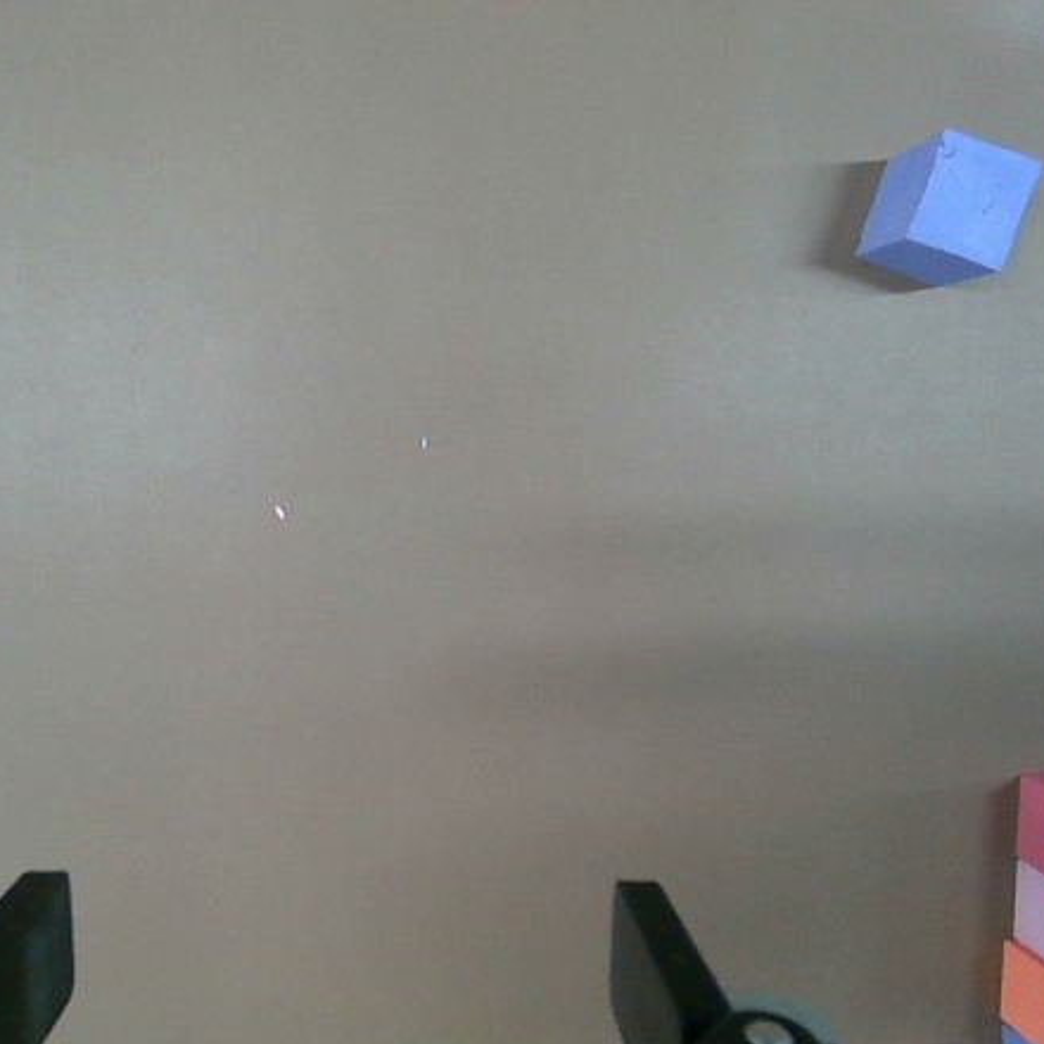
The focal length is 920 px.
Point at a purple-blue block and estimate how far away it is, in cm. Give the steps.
Pixel: (950, 202)
Endpoints: (881, 185), (1015, 233)
Size in pixels = √((1015 − 881)² + (233 − 185)²) = 142 px
True size ≈ 8.0 cm
Distance = focal length × true size / size in pixels = 920 × 8.0 / 142 = 51.8 cm
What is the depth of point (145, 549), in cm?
58.3
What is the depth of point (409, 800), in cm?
61.2
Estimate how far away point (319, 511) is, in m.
0.583
